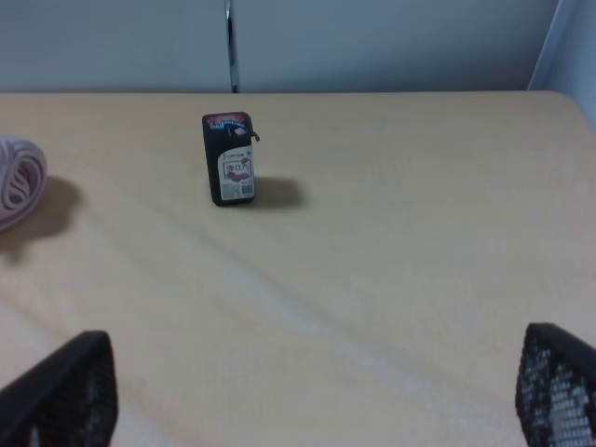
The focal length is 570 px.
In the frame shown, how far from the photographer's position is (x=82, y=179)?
0.554 metres

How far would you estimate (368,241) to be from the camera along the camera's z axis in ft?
1.685

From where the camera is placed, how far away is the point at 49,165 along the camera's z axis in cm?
56.8

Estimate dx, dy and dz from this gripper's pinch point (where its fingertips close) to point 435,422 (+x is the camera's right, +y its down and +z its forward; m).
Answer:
(0.091, 0.107, 0.276)

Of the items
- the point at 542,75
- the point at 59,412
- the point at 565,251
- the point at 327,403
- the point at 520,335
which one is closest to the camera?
the point at 59,412

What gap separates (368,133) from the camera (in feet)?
2.079

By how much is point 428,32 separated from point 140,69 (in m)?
0.378

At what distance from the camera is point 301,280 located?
1.568 ft

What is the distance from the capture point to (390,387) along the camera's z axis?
41.3 centimetres

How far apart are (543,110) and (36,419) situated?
0.701m

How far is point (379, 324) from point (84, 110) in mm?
413

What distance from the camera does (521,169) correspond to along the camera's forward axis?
23.61 inches

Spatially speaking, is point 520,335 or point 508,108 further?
point 508,108

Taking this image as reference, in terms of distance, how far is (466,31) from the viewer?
74.7cm

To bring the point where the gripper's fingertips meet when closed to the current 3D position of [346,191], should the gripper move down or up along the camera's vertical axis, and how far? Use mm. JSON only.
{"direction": "up", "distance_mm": 63}

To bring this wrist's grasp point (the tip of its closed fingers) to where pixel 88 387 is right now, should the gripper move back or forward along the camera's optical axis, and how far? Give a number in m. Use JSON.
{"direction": "back", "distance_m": 0.024}

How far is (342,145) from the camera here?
0.615 m

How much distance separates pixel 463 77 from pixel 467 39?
5.5cm

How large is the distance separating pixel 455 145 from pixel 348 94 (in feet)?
0.486

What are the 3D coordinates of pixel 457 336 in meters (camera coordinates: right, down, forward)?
(0.123, 0.088, 0.447)

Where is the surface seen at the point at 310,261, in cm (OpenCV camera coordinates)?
(0.9, 3.2, 49.4)

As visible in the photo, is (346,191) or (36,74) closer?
(346,191)

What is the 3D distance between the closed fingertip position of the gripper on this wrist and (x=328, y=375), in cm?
30.8

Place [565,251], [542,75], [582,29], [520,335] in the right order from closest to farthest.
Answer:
1. [520,335]
2. [565,251]
3. [582,29]
4. [542,75]

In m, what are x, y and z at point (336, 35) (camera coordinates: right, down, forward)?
(0.047, -0.243, 0.733)

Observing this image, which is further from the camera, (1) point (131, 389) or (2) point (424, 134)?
(2) point (424, 134)

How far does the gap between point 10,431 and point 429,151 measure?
1.886 ft
